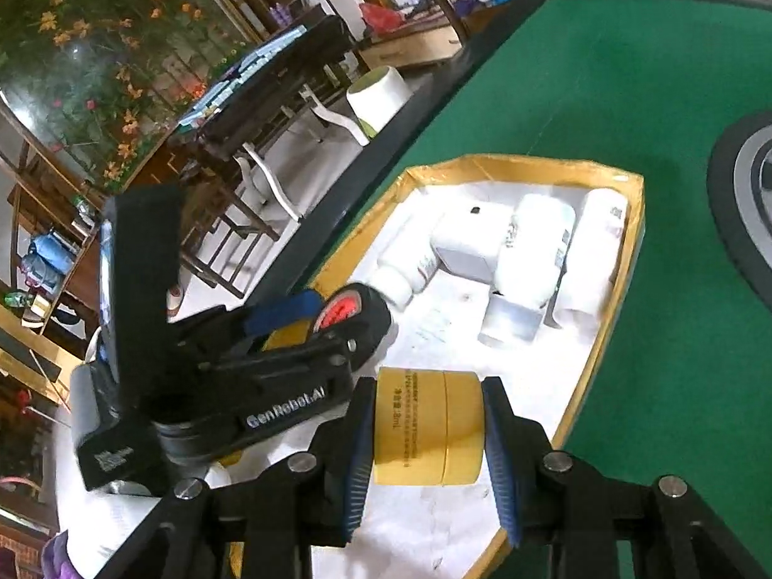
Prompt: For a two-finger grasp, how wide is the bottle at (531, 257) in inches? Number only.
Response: 1.3

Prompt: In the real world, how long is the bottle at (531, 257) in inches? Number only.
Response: 3.1

